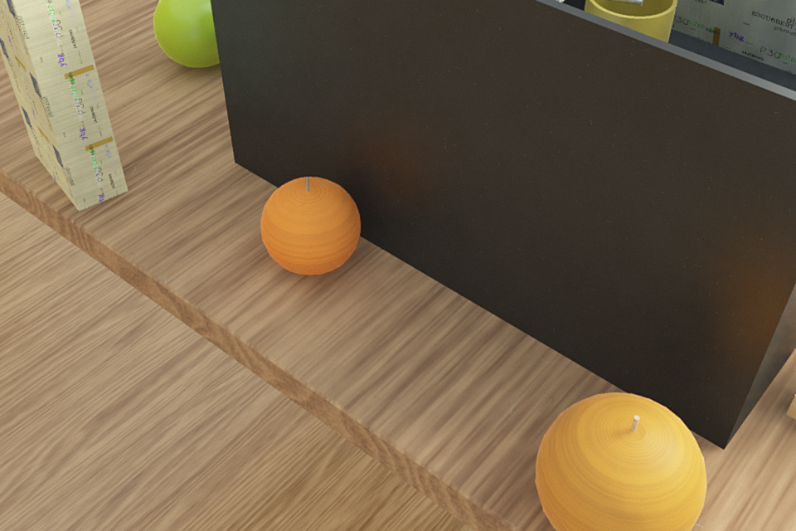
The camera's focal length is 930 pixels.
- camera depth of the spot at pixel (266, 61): 0.604m
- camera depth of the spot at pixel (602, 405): 0.450m
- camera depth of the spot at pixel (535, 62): 0.456m
